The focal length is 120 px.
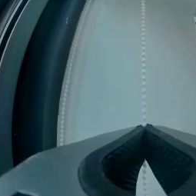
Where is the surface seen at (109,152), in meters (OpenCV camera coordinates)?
(0.006, 0.034, 0.073)

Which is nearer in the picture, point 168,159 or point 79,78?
point 168,159

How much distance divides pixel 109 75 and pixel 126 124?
0.074m

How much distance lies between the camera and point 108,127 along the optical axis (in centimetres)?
16.9

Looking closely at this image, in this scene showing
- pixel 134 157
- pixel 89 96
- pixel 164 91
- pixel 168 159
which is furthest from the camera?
pixel 89 96

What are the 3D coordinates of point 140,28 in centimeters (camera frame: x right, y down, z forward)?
(6.3, -11.2, 15.7)

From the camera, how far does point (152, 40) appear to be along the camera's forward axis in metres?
0.150

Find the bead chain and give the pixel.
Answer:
(143, 28)

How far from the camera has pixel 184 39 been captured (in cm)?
13.3

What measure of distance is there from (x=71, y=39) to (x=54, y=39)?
1.21 inches

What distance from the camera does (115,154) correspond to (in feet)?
0.253

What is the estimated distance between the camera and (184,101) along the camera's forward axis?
0.134 m

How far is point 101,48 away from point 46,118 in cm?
12.6

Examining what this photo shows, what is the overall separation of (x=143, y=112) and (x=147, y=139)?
0.062 m

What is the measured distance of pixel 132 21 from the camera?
0.161 metres

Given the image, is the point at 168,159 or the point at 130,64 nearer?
the point at 168,159

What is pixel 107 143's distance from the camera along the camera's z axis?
0.083m

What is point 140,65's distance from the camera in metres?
0.156
